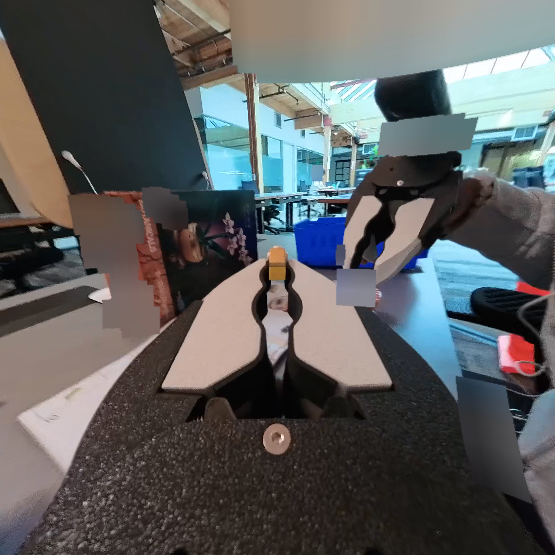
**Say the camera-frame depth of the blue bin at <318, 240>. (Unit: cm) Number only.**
54.6

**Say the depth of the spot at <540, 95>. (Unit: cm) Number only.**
426.4

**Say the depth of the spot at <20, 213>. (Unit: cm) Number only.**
181.6

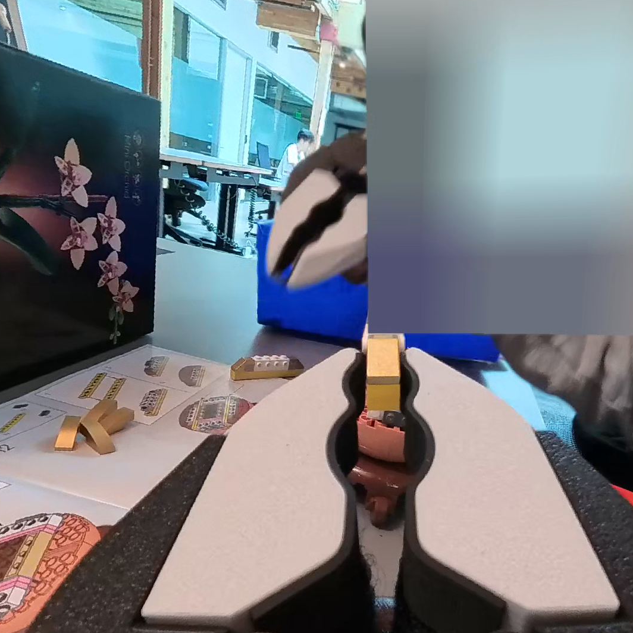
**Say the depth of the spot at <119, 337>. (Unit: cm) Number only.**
42.1

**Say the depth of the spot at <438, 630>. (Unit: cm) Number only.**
6.7

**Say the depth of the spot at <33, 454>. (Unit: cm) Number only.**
26.1

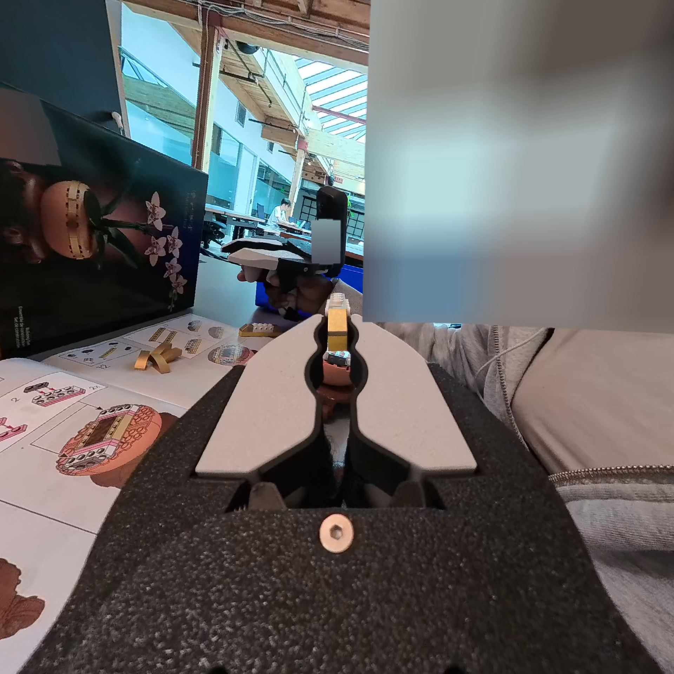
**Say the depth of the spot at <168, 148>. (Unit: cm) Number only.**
465.6

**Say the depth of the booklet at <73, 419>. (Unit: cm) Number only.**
18.0

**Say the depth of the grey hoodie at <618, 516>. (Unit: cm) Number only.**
15.6

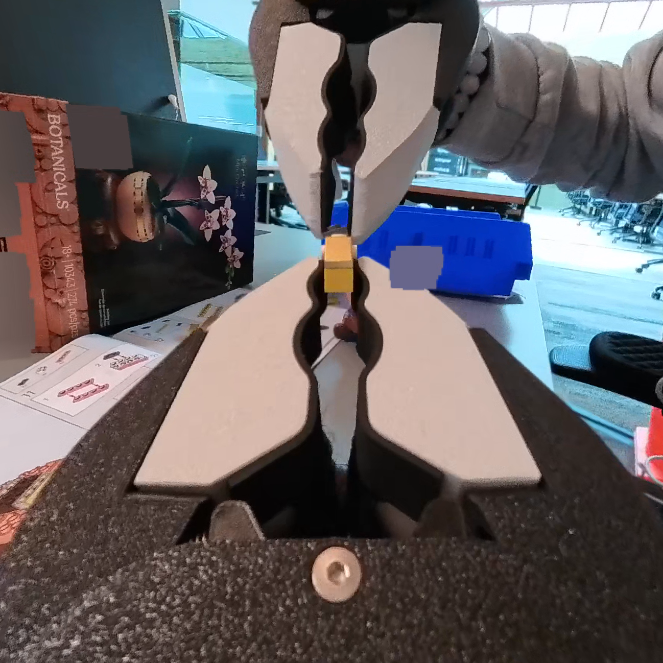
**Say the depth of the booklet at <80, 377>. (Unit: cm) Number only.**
29.7

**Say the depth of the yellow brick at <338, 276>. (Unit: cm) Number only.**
11.4

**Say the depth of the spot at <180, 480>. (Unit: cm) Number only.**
6.8

